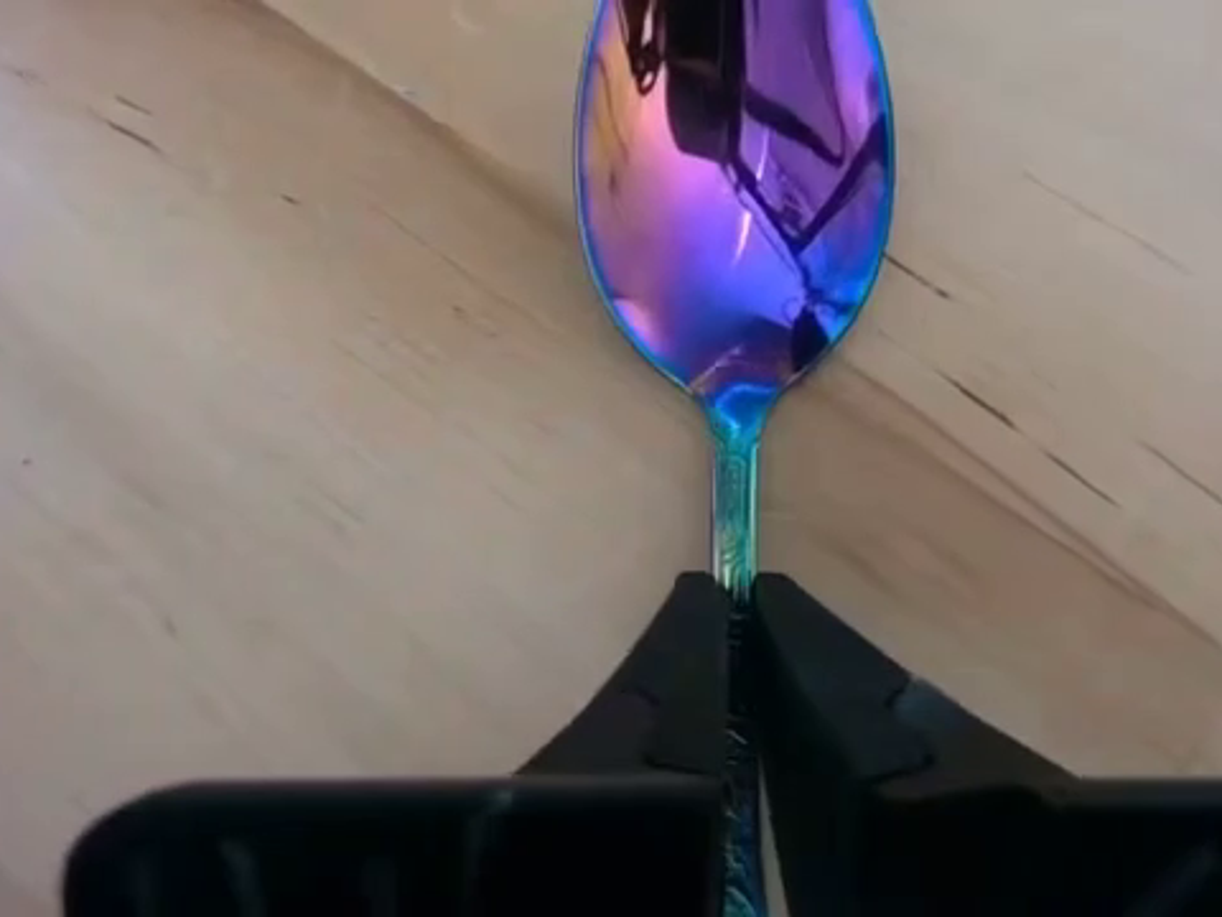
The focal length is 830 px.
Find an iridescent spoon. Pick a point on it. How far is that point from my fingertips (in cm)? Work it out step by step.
Where the fingertips would meet: at (749, 604), depth: about 10.9 cm
Iridescent spoon: at (734, 151), depth: about 10.3 cm
Forward = object depth - fingertip depth = 10.3 - 10.9 = -0.6 cm
Right of the fingertips: about -0.2 cm
Down from the fingertips: about -5.7 cm
Distance = sqrt(forward^2 + right^2 + down^2) = sqrt((-0.6)^2 + (-0.2)^2 + (-5.7)^2) = 5.7 cm
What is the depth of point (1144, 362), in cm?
10.4
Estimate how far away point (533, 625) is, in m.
0.108
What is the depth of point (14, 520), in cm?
12.0
